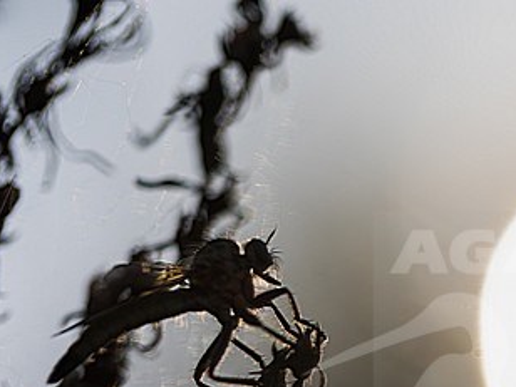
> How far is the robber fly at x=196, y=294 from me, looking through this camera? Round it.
Roughly 13 centimeters from the viewpoint.
